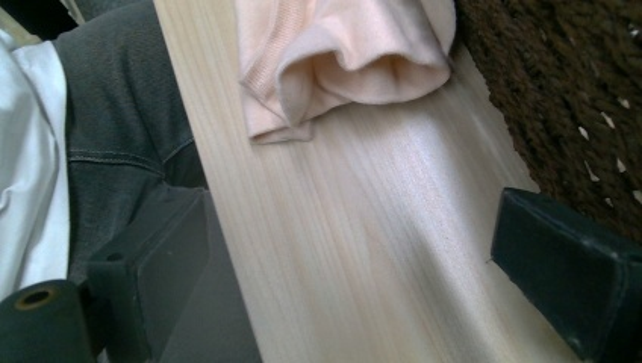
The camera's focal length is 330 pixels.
<question>Distance from camera: which is greater, point (405, 59) or point (123, 123)?</question>
<answer>point (123, 123)</answer>
<question>Which sits closer to the camera, point (196, 168) or point (235, 29), in this frame?</question>
<answer>point (235, 29)</answer>
<question>Is point (485, 307) more in the foreground than point (141, 56)?</question>
<answer>Yes</answer>
<question>Could you estimate how far point (99, 108) is from the camera in cm?</question>
<answer>29.2</answer>
<question>Point (196, 168) is how far from point (235, 29) in cm?</question>
<answer>18.4</answer>
